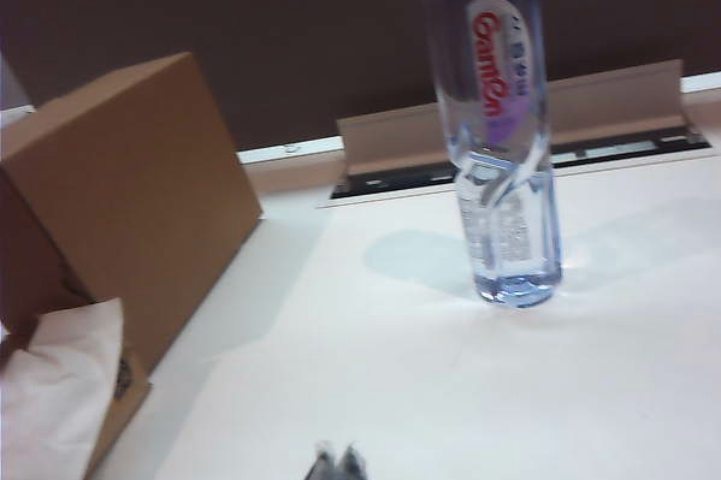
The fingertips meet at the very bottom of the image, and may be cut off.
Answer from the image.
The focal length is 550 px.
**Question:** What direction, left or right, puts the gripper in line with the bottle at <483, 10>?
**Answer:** right

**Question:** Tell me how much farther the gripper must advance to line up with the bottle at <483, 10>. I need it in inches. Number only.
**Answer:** 9.1

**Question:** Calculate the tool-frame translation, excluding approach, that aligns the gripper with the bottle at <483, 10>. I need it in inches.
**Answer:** 1.9 right and 1.5 up

